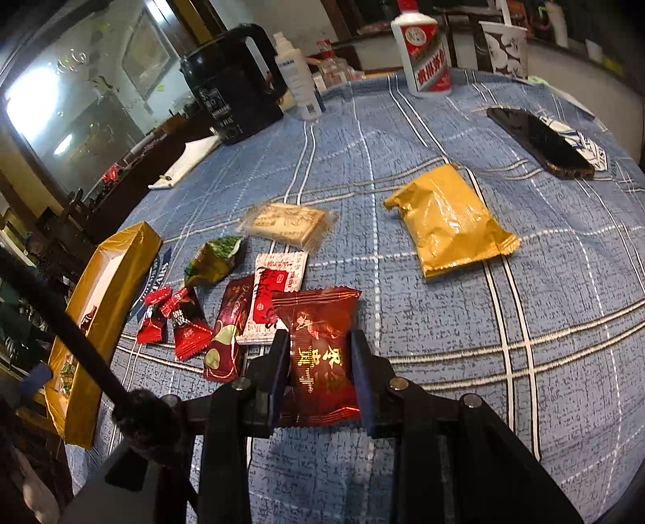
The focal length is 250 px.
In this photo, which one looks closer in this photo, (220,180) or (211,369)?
(211,369)

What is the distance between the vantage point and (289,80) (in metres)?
0.30

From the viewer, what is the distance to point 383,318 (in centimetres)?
13.2

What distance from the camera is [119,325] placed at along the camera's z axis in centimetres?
21.6

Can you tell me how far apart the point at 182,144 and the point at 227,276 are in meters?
1.45

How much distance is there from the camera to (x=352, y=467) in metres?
0.09

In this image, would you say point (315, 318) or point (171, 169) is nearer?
point (315, 318)

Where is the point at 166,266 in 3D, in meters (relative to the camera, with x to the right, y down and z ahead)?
(-0.179, -0.007, 0.251)

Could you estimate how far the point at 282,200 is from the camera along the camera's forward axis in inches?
9.12

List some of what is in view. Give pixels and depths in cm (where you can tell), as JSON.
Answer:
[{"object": "biscuit pack", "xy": [288, 222], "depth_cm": 19.4}, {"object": "black phone", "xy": [540, 141]}, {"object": "gold packet", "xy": [452, 220], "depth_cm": 12.4}, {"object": "dark red packet", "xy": [321, 351], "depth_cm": 10.8}]

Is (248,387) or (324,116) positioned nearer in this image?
(248,387)

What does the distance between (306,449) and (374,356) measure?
0.06 metres

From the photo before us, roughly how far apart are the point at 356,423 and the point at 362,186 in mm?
180

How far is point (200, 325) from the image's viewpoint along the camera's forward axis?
6.47 inches

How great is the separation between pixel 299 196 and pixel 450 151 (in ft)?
0.51

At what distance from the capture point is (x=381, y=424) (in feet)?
0.21

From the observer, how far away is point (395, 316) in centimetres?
13.0

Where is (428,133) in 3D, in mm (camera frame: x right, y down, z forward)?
(121, -155, 226)
